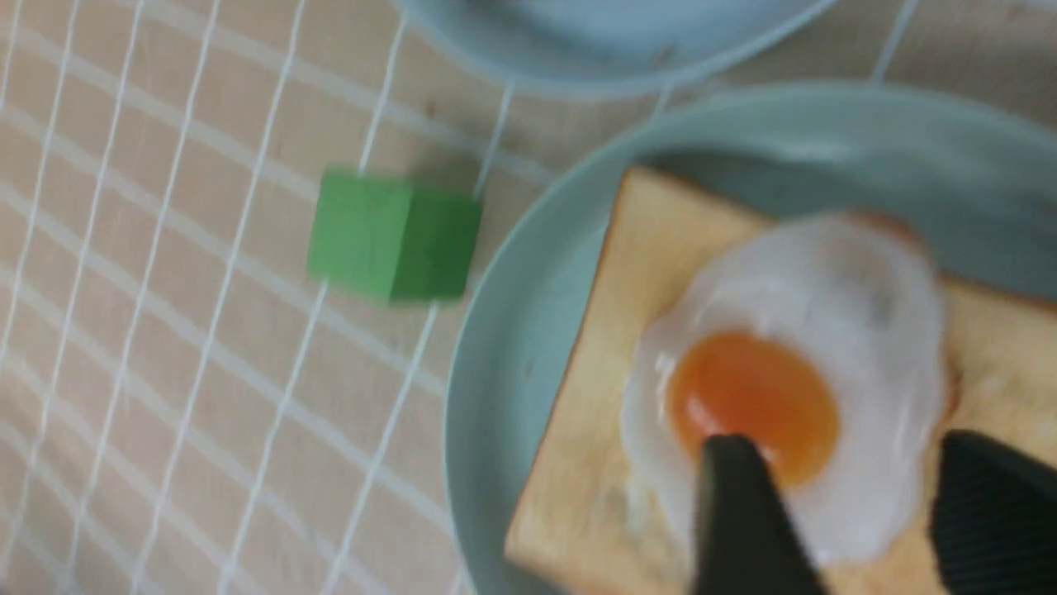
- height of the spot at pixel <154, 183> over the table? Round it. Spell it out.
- Zero centimetres
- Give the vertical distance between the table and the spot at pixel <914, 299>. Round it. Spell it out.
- Four centimetres
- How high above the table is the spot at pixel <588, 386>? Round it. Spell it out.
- Two centimetres
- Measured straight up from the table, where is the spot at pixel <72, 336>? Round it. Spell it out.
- Zero centimetres
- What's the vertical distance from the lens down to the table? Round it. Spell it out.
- Nineteen centimetres
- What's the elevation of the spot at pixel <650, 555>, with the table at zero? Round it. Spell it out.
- Two centimetres
